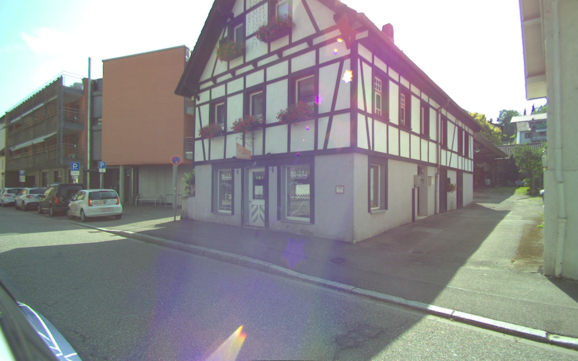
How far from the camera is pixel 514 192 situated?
89.4ft

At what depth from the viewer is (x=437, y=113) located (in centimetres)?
1313

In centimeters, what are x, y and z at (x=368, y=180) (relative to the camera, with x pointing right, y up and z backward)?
(229, -4, -825)

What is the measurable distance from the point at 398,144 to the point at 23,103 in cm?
3988

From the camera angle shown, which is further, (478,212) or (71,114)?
(71,114)

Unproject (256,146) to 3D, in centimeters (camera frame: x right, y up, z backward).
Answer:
(-95, 108, -1006)

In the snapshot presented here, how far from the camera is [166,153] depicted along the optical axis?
20.1 m

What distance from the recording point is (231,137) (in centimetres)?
1102

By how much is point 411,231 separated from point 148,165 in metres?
18.1

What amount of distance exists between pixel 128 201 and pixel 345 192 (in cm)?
2183

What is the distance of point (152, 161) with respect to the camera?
67.1 ft

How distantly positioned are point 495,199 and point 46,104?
3755 centimetres

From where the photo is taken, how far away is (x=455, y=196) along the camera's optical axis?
52.1 feet

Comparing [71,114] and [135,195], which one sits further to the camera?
[71,114]

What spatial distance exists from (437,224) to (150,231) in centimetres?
993

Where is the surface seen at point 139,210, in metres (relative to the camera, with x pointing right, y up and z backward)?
(-9.76, -2.00, -20.27)

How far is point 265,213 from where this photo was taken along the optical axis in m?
9.73

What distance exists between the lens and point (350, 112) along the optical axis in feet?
25.3

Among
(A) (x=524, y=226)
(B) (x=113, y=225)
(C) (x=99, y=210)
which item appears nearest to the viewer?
(A) (x=524, y=226)

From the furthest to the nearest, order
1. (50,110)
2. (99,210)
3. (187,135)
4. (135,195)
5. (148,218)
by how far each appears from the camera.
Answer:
(50,110), (135,195), (187,135), (148,218), (99,210)

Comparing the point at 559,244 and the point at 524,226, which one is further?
the point at 524,226

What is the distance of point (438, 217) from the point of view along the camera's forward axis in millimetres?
12348

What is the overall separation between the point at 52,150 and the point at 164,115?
751 inches
